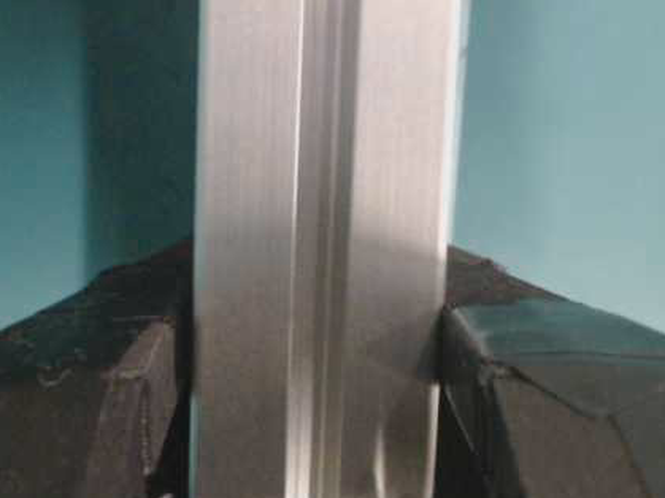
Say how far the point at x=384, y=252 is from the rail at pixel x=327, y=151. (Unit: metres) 0.014 m.
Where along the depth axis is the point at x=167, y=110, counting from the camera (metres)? 0.168 m.
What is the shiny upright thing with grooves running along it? A silver metal bar or rail
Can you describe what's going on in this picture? A silver, grooved metal bar stands upright in the middle of the view, with a dark gripper finger on each side of it. The fingers look wrapped in dark, creased material. Behind them is a plain blue-green surface, darker in a band on the left.
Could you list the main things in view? A silver metal bar, two dark gripper fingers and a blue-green background
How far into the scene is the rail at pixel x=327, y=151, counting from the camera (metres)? 0.118 m.
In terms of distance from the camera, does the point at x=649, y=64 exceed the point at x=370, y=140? Yes.
